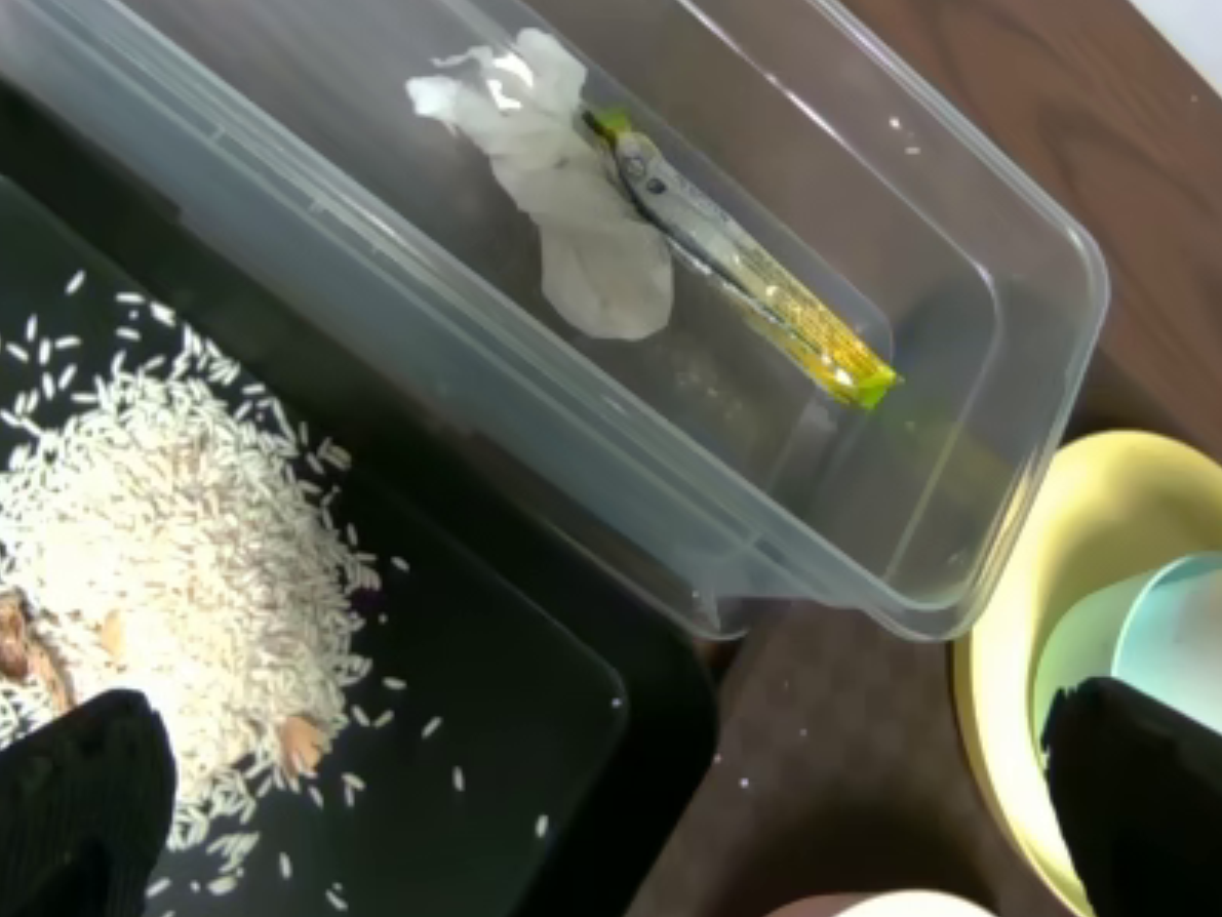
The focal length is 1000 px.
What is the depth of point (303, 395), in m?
0.286
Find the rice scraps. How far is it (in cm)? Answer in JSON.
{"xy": [167, 555], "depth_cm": 26.3}
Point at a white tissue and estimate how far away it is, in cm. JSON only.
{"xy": [549, 173], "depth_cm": 29.8}
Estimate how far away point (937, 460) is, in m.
0.291
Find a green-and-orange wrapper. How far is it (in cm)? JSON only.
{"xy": [755, 303], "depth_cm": 31.5}
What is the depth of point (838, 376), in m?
0.325
